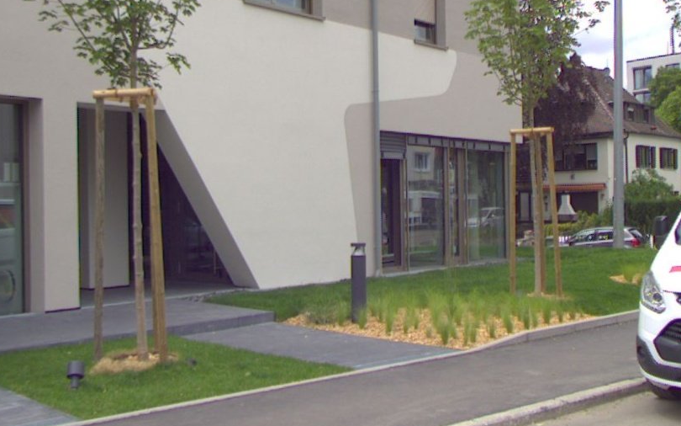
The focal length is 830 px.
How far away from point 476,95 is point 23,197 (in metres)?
10.6

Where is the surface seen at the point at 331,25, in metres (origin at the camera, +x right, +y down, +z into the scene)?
(-0.16, -3.18, 14.70)

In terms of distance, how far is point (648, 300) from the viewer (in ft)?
21.8

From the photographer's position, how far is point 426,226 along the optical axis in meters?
17.1

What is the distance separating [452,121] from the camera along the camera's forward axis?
57.7 feet

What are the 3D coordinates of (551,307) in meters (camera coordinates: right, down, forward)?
(2.56, 1.10, 10.26)

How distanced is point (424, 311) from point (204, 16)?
543 centimetres

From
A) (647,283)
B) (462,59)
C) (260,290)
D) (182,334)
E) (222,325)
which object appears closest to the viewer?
(647,283)

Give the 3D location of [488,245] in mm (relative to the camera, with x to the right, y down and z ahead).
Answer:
(3946, 831, 22363)

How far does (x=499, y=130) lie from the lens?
1907cm

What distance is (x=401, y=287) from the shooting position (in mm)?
12406

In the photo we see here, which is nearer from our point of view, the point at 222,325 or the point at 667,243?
the point at 667,243

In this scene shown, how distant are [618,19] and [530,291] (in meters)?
14.9

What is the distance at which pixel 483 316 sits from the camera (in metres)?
9.95

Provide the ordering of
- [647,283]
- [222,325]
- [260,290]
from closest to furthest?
[647,283], [222,325], [260,290]

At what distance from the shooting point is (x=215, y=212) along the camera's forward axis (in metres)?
12.9

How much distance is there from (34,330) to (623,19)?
1984cm

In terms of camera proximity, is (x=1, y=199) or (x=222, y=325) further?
(x=1, y=199)

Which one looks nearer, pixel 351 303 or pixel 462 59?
pixel 351 303

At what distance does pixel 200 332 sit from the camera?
9.63 metres

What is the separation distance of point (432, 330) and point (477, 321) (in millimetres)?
719

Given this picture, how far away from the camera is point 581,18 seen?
12330mm

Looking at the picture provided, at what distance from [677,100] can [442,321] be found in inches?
2976
